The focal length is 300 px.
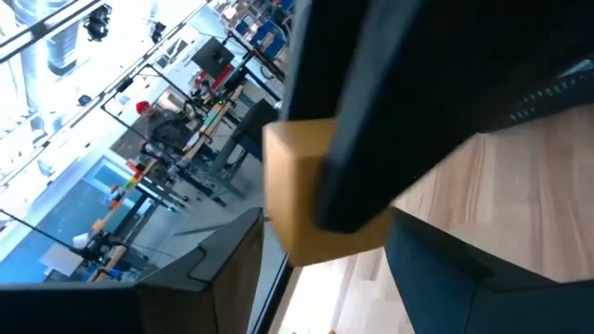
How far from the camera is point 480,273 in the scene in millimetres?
61

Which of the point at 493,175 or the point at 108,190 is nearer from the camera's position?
the point at 493,175

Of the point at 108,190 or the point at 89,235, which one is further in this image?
the point at 108,190

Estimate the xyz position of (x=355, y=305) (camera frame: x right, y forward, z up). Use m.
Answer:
(0.073, 0.386, -0.175)

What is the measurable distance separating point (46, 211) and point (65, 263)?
3.454 ft

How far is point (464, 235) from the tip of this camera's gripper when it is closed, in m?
0.293

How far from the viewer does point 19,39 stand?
3.088 metres

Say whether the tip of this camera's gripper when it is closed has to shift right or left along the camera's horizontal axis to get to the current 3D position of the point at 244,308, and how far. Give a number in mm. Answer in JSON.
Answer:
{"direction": "left", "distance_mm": 25}

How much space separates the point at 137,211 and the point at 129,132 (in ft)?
3.395

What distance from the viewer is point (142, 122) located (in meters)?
3.689

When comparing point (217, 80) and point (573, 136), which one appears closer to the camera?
point (573, 136)

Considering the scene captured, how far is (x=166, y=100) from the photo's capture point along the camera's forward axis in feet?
12.443

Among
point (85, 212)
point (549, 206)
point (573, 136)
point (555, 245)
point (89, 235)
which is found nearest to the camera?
point (555, 245)

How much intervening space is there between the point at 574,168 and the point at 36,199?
15.479 ft

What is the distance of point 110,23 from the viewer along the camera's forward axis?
379.6 centimetres

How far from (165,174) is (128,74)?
4.454ft

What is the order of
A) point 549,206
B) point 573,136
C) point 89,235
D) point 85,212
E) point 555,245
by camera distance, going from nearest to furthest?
point 555,245
point 549,206
point 573,136
point 89,235
point 85,212

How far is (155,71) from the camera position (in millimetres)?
3900

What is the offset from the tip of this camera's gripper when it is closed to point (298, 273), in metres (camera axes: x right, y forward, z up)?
(-0.012, 0.411, -0.160)

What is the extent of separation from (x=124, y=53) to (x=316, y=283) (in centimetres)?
454.0

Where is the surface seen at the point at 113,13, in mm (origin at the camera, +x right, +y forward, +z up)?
(-2367, 3794, 1997)

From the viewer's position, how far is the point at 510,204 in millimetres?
319

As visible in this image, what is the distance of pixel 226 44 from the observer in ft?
13.949

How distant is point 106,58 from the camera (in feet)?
12.621

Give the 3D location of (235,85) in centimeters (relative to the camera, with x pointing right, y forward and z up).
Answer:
(-89.1, 418.6, 117.2)

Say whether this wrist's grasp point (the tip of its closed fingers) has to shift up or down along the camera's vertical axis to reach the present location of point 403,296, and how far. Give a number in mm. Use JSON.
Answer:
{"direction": "down", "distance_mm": 19}

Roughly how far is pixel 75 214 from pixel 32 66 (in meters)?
1.806
